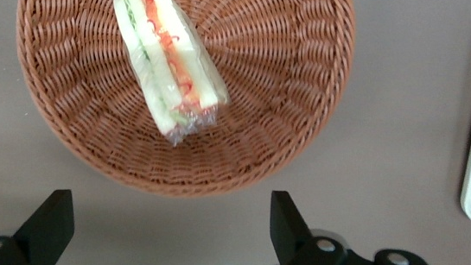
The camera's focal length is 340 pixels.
**Question:** Along the approach direction, how far must the gripper still advance to reach the basket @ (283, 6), in centimeters?
**Answer:** 17.6 cm

**Question:** Need to know: does aligning with the basket require a leftward move of the jaws?
**Answer:** no

**Question:** How far should the end effector advance along its axis to be level with the sandwich, in centimeters?
**Answer:** 9.5 cm

**Question:** To get the tool pointing straight at the sandwich, which way do I go and by how much, in centimeters?
**Answer:** left by 0.9 cm / up by 6.3 cm

